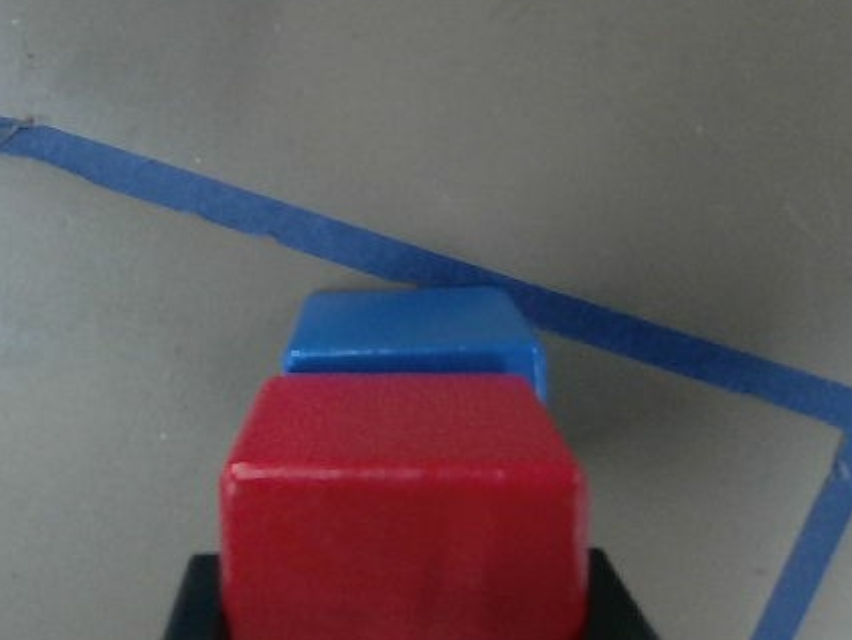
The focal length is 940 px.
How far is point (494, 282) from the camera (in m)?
0.222
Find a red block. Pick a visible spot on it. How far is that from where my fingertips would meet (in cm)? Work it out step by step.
Where the fingertips would meet: pixel (393, 602), depth ≈ 16.0 cm
Red block: pixel (403, 511), depth ≈ 13.0 cm
Ahead = object depth - fingertip depth = 13.0 - 16.0 = -3.0 cm
Right of the fingertips ≈ -0.1 cm
Down from the fingertips ≈ -2.3 cm
Total distance = √(ahead² + right² + down²) = √((-3.0)² + (-0.1)² + (-2.3)²) = 3.8 cm
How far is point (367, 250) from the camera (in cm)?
22.3
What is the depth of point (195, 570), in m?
0.146
